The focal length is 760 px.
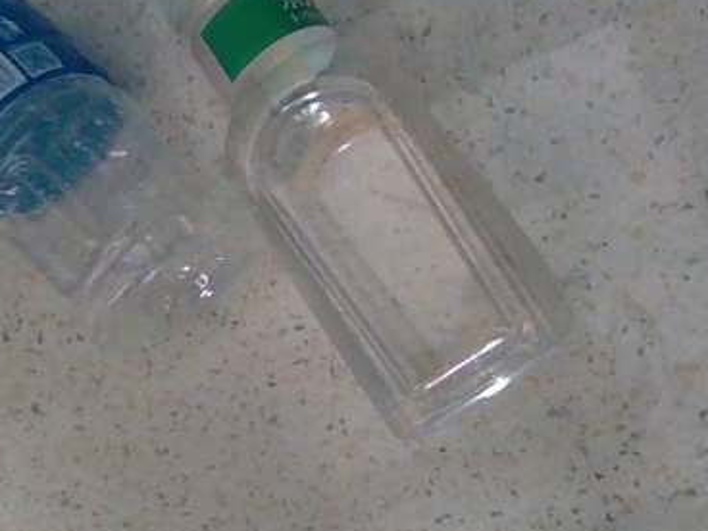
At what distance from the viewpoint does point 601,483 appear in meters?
0.238

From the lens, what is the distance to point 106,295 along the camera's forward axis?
227 millimetres

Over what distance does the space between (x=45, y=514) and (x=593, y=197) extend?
0.233m

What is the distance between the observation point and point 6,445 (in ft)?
0.944

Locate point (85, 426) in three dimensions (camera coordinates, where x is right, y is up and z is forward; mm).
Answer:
(-103, -62, 280)

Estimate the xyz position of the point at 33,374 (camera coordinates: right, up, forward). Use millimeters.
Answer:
(-126, -43, 286)

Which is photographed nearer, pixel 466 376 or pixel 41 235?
pixel 466 376

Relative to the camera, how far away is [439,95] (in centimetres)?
25.5

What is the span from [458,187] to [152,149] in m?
0.097

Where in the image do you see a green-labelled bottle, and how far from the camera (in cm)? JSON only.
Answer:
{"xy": [366, 206], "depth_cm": 20.3}

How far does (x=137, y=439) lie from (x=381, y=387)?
12.2 centimetres

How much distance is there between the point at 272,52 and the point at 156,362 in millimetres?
122

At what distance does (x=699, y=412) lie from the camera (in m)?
0.233

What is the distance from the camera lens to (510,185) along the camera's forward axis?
24.8 centimetres

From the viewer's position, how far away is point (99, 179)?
0.221 m

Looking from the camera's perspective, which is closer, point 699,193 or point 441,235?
point 441,235

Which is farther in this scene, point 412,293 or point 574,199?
point 574,199

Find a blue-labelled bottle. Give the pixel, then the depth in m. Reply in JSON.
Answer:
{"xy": [10, 112], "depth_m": 0.221}

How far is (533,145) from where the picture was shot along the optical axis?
0.811 ft
